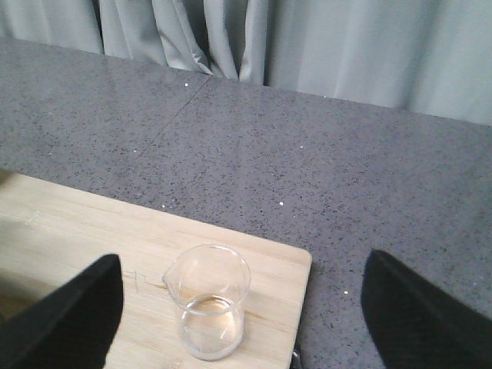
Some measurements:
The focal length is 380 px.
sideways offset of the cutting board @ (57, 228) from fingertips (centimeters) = left 16.1
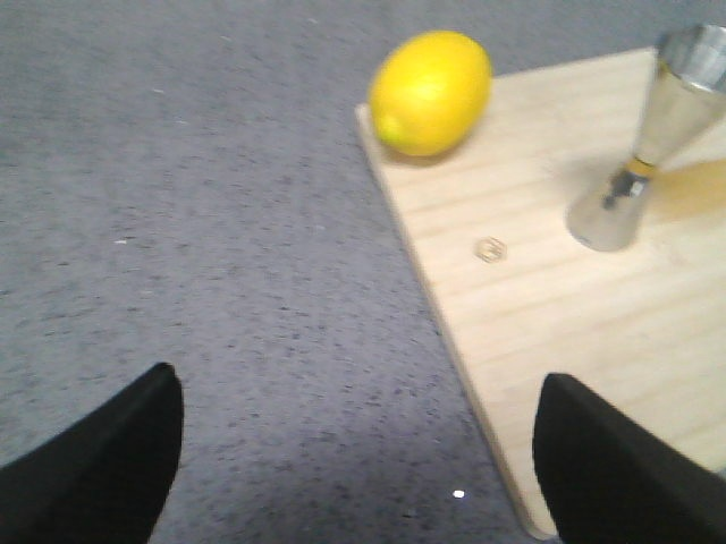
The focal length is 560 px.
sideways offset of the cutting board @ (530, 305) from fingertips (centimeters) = right 9.0
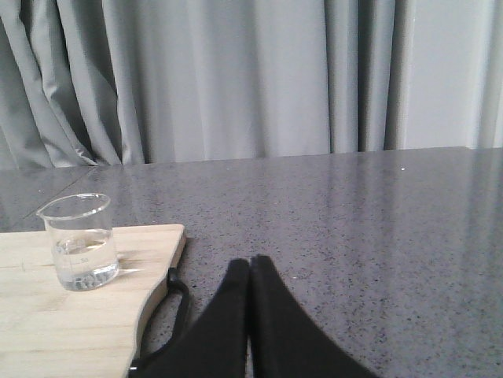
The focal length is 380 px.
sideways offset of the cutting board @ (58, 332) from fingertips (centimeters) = left 12.2
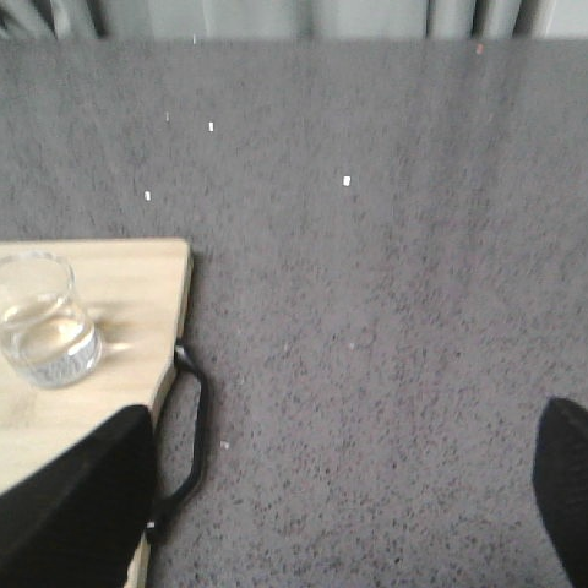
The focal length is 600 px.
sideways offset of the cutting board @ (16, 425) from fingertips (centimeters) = left 17.0
